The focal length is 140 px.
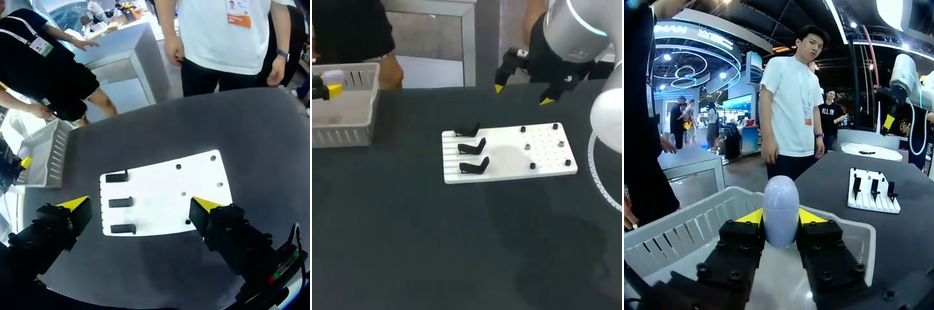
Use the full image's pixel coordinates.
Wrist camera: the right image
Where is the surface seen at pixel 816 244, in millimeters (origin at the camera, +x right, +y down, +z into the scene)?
(22, 53, 66)

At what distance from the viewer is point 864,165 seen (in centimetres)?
60.2

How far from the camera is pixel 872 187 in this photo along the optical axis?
1.062 ft

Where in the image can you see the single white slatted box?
(664, 236)

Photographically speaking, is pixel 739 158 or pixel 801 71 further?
pixel 739 158

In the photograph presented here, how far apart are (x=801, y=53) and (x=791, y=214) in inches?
37.02

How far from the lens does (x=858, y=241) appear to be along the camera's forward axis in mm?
128

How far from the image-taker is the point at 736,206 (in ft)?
0.744

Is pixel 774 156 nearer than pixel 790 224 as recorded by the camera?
No

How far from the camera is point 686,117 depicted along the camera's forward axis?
289.5 cm

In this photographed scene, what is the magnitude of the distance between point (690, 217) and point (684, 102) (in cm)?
381.7

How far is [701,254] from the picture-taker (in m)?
0.141

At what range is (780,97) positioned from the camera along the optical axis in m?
0.716

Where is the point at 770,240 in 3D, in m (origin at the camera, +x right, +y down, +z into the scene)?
(-0.006, 0.062, 0.086)

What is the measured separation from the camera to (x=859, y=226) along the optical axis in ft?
0.425

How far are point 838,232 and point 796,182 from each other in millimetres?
363

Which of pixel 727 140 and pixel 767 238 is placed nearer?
pixel 767 238

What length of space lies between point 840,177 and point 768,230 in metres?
0.447
